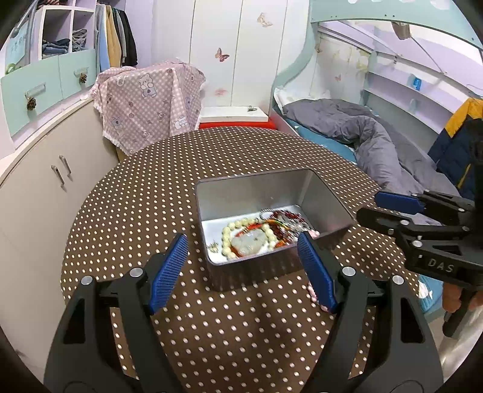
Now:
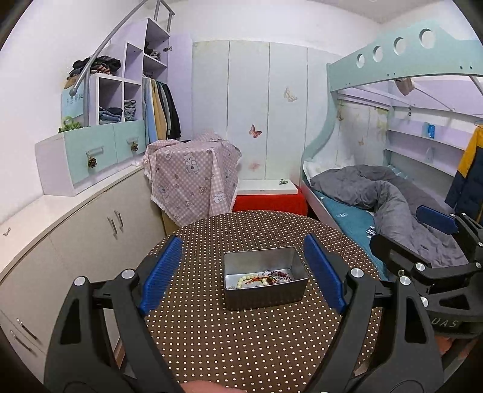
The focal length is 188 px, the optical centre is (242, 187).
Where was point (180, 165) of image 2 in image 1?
[135, 90]
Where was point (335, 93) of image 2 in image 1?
[316, 25]
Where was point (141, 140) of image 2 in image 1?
[91, 71]
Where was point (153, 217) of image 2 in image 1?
[107, 157]
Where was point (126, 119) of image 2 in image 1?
[74, 50]
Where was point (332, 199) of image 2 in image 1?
[308, 129]
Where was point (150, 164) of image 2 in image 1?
[100, 95]
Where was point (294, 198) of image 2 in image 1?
[265, 126]
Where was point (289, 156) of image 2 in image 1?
[259, 82]
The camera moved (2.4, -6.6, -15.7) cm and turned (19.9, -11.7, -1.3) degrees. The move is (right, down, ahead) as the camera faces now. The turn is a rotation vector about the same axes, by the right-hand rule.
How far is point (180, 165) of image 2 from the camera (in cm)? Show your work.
In image 1: (135, 90)
Lens distortion: too large to triangulate
Depth by eye ≈ 111.7 cm
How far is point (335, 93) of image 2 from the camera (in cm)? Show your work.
In image 1: (316, 25)
Lens distortion: too large to triangulate
Depth by eye ≈ 154.2 cm
